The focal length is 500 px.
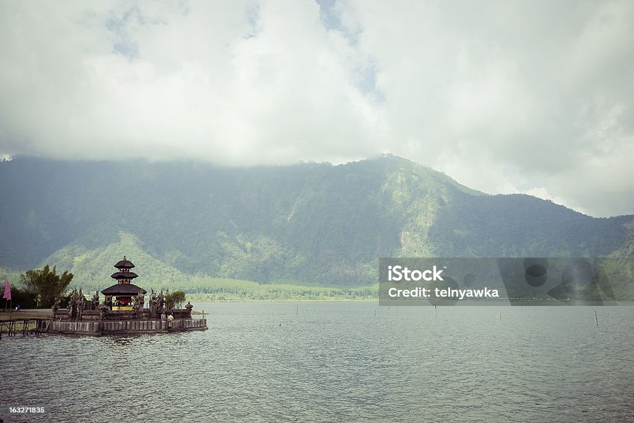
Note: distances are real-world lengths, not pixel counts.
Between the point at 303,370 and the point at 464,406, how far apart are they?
2625 cm

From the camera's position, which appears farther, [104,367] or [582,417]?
[104,367]

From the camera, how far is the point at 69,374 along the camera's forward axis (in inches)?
2345

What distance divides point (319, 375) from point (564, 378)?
96.5 ft

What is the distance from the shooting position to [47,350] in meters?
79.9

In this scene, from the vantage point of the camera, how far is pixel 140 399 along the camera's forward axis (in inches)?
1849

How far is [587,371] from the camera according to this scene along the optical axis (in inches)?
2515

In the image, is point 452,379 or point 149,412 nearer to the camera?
point 149,412

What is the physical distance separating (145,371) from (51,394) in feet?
52.4

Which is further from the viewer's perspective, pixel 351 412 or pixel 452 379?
pixel 452 379

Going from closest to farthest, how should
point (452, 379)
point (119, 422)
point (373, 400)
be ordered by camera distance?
1. point (119, 422)
2. point (373, 400)
3. point (452, 379)

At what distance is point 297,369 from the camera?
217ft

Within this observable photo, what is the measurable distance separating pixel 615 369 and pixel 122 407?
60.6 metres

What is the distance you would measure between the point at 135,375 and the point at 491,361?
50.1 m

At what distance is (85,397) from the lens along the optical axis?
47656 mm

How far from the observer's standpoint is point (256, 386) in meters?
53.9

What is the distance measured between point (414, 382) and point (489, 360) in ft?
80.4

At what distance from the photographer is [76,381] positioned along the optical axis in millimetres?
55656

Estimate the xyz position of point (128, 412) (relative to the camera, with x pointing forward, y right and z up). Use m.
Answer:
(41.94, -15.94, -16.96)

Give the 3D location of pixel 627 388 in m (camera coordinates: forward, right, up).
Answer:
(52.66, 32.96, -18.73)

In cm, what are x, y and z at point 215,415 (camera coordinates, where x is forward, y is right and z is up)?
(4144, -851, -1701)

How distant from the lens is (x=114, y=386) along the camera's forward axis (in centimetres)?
5359

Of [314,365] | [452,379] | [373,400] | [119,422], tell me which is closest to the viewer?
[119,422]
